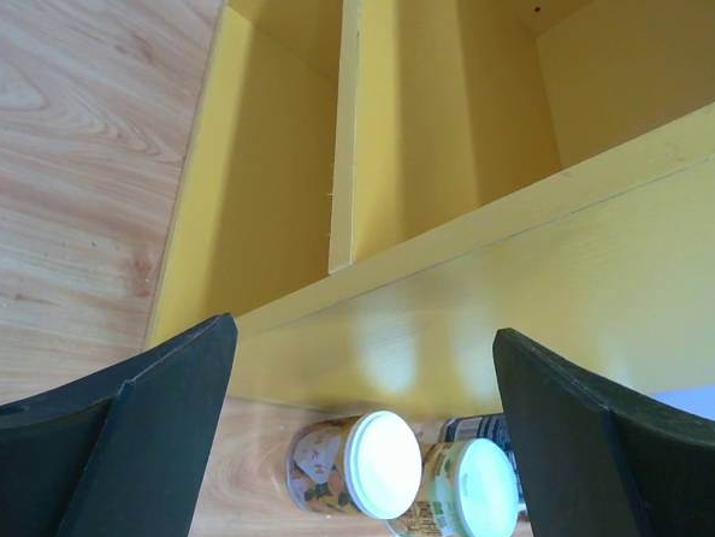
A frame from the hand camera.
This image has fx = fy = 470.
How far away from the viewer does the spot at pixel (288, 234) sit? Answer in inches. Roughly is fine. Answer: 15 in or so.
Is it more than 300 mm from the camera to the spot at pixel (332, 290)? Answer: no
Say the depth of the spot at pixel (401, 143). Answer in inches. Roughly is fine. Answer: 9 in or so.
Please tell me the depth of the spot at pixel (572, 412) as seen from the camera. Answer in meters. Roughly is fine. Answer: Roughly 0.09 m.
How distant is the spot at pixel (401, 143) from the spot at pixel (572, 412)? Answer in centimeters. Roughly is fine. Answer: My estimate is 16 cm.
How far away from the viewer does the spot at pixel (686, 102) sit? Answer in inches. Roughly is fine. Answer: Close to 13 in.
